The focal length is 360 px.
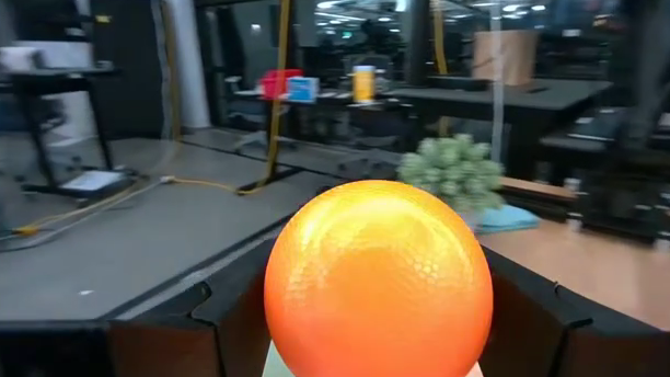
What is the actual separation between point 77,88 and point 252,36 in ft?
6.357

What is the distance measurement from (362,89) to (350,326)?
221.0 centimetres

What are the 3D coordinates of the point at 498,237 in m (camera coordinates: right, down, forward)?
(0.242, 0.072, 0.519)

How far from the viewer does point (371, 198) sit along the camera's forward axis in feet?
0.235

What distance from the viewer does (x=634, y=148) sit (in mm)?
470

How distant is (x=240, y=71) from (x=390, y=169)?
2387mm

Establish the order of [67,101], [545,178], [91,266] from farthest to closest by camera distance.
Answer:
[67,101], [91,266], [545,178]

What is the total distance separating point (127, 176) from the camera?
316.2cm

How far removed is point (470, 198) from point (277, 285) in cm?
41.8

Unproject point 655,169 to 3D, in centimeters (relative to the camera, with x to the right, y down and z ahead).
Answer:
(44.0, -2.6, 48.0)

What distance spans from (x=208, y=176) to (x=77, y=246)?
4.280 feet

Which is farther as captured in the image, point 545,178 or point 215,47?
point 215,47

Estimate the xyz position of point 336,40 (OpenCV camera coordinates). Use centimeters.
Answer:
(1.6, -161.4, 387.7)

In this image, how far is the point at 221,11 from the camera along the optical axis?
429.3 centimetres

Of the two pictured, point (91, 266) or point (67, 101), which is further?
point (67, 101)

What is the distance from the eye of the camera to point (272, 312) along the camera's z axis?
72mm

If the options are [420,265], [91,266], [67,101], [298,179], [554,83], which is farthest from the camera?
[67,101]

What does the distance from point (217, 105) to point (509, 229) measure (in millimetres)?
4682

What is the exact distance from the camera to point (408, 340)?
60mm

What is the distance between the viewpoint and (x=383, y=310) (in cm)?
6.1

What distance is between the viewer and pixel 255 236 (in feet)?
7.530

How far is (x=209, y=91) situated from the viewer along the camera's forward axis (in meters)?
4.714

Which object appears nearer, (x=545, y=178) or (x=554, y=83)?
(x=545, y=178)
